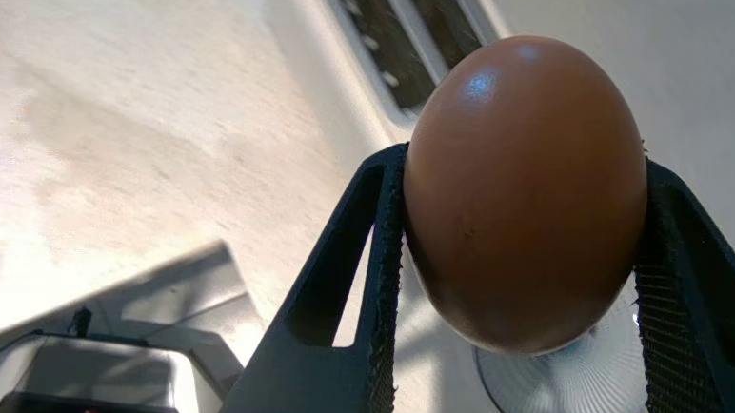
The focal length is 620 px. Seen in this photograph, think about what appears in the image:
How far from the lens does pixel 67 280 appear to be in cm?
49.5

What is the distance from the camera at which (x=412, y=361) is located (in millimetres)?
509

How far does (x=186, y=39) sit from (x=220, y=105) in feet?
0.204

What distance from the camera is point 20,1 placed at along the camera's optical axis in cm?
52.7

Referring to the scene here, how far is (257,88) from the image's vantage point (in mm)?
529

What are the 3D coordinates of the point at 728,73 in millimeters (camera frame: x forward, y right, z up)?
(590, 379, 140)

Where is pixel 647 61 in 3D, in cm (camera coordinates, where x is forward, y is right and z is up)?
(58.1, 28.3, 14.7)

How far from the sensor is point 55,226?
0.499 metres

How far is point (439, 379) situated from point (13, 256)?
1.112ft

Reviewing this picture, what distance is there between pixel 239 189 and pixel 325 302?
428mm

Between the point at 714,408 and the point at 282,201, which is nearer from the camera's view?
the point at 714,408

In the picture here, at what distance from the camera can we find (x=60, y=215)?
0.500 m

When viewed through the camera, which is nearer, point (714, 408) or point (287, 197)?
point (714, 408)

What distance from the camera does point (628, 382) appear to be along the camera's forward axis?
513 mm

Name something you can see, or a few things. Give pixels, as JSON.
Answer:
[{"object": "brown egg", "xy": [526, 193]}]

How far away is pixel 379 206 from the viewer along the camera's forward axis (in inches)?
4.47

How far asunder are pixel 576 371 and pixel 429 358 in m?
0.128
